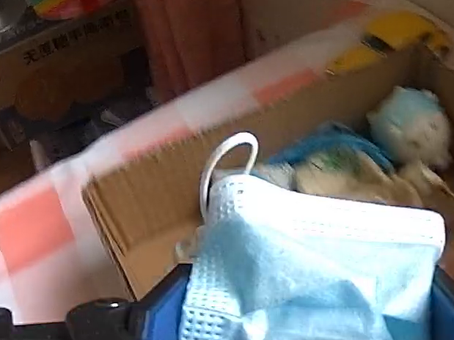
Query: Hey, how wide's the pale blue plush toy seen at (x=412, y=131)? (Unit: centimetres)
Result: Maybe 5.9 centimetres.
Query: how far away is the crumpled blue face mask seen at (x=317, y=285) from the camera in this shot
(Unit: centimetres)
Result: About 12.1 centimetres from the camera.
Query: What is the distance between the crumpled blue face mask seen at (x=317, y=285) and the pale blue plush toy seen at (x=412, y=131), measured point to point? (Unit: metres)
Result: approx 0.220 metres
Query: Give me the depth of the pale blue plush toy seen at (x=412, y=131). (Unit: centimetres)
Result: Estimated at 32.9 centimetres.
